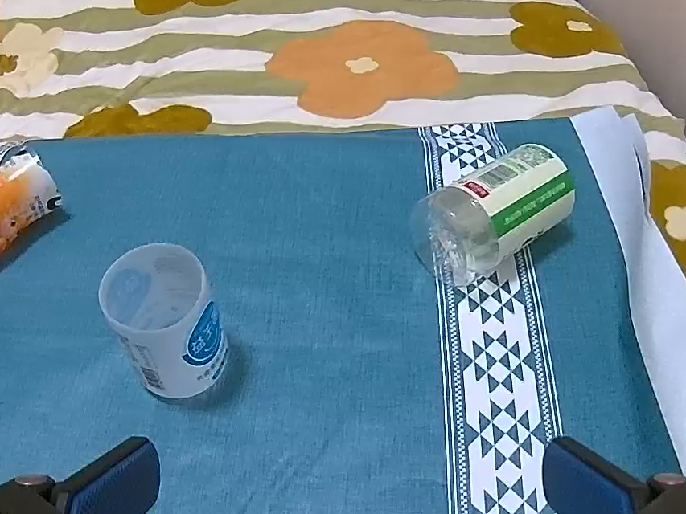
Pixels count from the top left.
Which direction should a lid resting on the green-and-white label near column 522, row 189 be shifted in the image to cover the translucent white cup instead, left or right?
left
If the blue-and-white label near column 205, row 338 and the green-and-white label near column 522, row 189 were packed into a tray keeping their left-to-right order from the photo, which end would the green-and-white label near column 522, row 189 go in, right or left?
right
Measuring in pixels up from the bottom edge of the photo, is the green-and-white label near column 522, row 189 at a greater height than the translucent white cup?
yes
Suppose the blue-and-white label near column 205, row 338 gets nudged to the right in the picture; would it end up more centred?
yes
